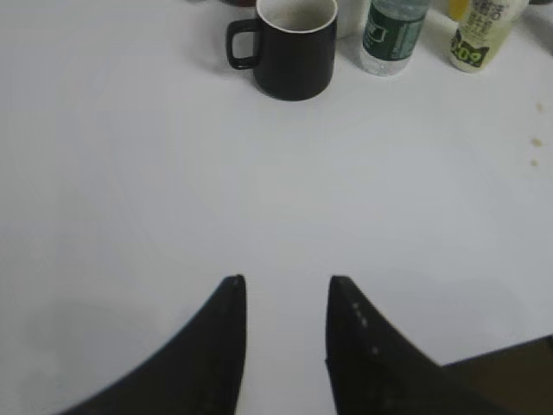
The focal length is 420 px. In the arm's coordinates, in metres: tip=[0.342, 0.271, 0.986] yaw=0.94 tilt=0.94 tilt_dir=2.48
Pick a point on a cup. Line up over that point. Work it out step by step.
Cup: at (290, 62)
Going straight down, the gripper lands at: (266, 407)
Gap right in the image: about 0.016 m
Gap up in the image: about 0.297 m
Image right, in the arm's axes = (cos(yaw), sin(yaw)) = (cos(0.94), sin(0.94)) = (0.590, 0.808)
Image up, in the arm's axes = (-sin(yaw), cos(yaw)) = (-0.808, 0.590)
Move = gap right * image right + gap up * image up = 0.016 * (0.590, 0.808) + 0.297 * (-0.808, 0.590) = (-0.231, 0.188) m
Goal = tip + move = (0.342, 0.271) + (-0.231, 0.188) = (0.111, 0.459) m
Length of the move = sqrt((-0.231)^2 + 0.188^2) = 0.298 m
Lined up already (within 0.02 m)? 0.298 >= 0.02, so no
